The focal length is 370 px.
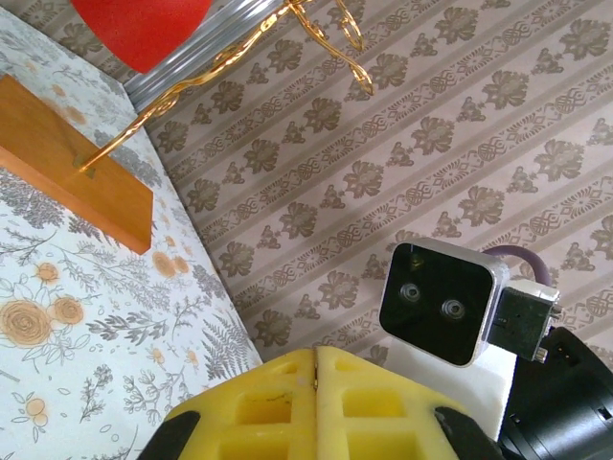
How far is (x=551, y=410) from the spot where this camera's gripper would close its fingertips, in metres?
0.154

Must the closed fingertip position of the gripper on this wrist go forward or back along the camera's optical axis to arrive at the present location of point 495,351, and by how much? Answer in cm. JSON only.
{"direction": "forward", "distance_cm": 6.1}

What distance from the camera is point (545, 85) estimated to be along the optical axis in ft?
1.946

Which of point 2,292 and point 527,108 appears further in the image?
point 527,108

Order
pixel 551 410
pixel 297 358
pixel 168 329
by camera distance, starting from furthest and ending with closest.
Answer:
1. pixel 168 329
2. pixel 551 410
3. pixel 297 358

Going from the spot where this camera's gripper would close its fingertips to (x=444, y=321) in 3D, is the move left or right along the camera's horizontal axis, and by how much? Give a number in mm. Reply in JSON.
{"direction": "right", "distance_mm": 51}

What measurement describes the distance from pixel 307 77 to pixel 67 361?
0.581 meters

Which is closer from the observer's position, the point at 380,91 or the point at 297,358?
the point at 297,358

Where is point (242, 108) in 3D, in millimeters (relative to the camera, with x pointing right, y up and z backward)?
(-128, 233, -711)

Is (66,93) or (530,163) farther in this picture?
(530,163)

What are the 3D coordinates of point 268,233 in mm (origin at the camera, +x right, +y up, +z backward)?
(-74, -5, -677)

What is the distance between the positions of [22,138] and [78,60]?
1.027ft

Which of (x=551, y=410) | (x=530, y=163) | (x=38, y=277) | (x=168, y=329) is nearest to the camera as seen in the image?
(x=551, y=410)

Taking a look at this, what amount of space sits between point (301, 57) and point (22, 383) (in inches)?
25.10

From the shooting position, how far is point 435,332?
0.148 metres

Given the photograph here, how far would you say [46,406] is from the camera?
0.267m

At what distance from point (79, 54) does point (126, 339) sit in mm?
528

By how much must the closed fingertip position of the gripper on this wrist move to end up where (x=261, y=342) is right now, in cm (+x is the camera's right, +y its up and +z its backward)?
(-8.8, -16.3, -56.5)

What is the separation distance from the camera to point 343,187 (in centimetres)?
65.4

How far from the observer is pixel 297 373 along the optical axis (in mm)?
78

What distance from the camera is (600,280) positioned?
1.824 feet

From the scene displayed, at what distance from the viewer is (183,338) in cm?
45.2

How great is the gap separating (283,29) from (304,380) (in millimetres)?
755

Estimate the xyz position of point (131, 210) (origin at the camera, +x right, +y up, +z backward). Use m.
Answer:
(-0.226, 0.026, -0.472)

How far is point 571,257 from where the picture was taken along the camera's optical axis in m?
0.567

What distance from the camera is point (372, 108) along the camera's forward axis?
0.655m

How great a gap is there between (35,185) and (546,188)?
68.2cm
